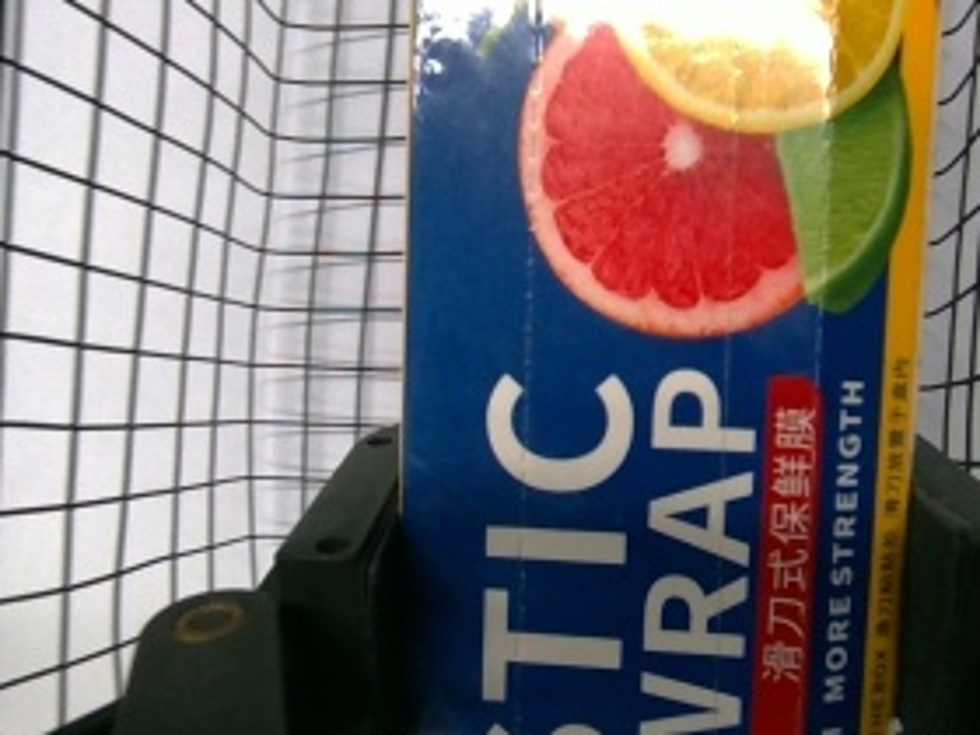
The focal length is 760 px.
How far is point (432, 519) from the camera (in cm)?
6.7
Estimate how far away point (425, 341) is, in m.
0.07
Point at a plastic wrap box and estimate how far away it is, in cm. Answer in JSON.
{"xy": [652, 435], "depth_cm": 6.5}
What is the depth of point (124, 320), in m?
0.19
